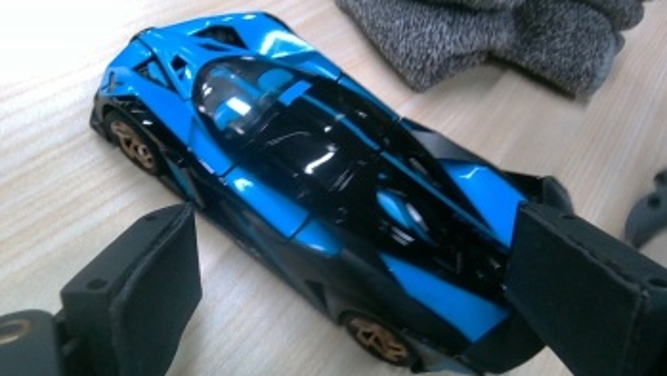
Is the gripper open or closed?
The gripper is open.
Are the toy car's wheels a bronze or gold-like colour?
Yes, the visible wheels are a bronze or gold-like colour.
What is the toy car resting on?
The toy car is resting on a light wood-grain surface.
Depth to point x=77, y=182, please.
12cm
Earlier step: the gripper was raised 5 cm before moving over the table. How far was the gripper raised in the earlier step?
5 cm
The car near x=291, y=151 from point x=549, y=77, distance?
16cm
